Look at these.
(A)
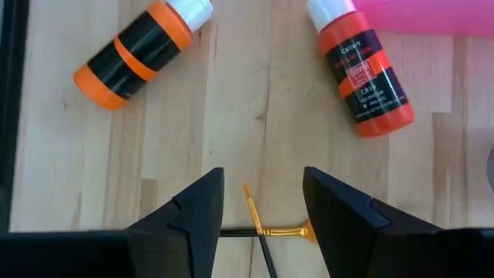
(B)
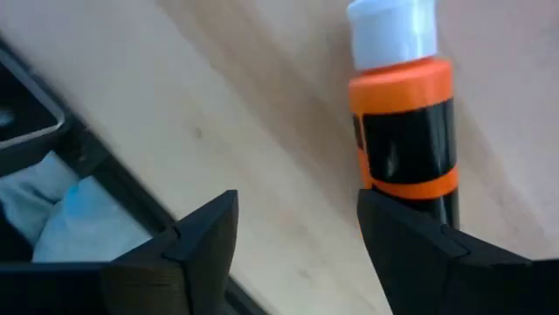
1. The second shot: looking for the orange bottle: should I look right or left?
right
